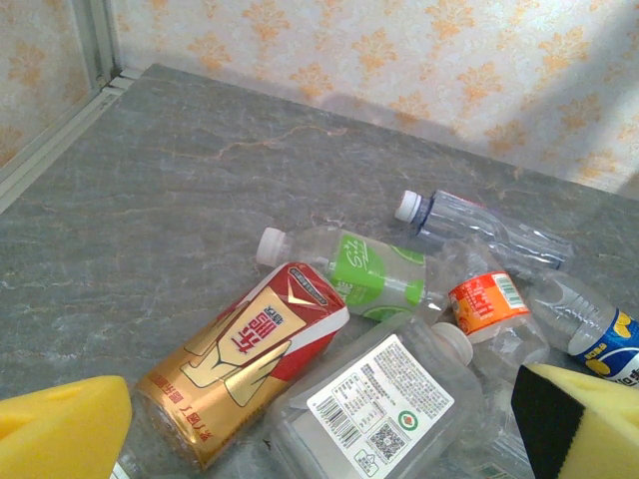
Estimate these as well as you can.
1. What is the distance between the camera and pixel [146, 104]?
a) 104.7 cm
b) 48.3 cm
b
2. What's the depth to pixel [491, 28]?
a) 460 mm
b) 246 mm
a
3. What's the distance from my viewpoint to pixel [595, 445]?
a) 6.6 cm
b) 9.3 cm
a
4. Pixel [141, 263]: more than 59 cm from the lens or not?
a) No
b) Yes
a
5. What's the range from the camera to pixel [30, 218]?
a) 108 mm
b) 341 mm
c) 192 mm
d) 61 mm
b
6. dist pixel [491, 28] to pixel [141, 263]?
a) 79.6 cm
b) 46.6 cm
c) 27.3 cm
b
